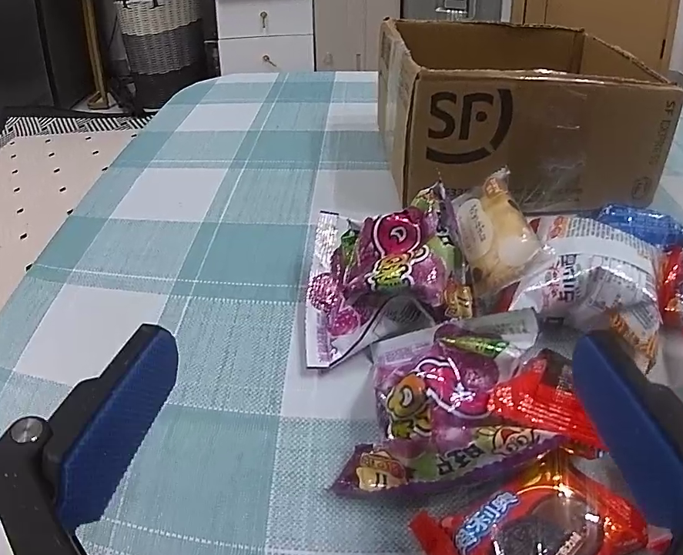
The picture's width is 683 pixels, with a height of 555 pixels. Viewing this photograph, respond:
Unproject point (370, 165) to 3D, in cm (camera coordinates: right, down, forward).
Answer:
(2.8, -10.8, 45.0)

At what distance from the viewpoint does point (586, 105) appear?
0.311 m

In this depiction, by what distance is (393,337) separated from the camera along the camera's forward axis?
0.847ft

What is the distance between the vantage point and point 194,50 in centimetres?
192.6

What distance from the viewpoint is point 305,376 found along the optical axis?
26.4 centimetres

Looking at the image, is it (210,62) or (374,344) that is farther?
(210,62)

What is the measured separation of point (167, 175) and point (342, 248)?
0.793 feet

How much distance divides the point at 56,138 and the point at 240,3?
106.7 cm

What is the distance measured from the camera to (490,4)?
161.4 centimetres

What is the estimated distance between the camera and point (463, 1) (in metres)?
1.620

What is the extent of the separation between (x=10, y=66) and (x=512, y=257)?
8.491 feet

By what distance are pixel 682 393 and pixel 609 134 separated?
216 millimetres

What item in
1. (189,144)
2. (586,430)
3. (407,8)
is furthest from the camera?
(407,8)

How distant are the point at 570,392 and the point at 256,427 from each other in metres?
0.153

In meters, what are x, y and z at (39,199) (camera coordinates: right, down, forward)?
(-1.107, -0.230, 1.461)

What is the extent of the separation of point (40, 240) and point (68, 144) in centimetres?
75.8

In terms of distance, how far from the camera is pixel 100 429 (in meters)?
0.076

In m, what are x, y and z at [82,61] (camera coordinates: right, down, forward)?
(-1.355, -1.028, 1.969)

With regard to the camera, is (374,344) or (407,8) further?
(407,8)

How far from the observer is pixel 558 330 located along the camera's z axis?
271mm

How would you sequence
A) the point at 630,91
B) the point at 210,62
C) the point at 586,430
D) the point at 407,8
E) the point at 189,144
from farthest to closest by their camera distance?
the point at 210,62 > the point at 407,8 > the point at 189,144 > the point at 630,91 > the point at 586,430

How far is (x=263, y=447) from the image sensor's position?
228 millimetres
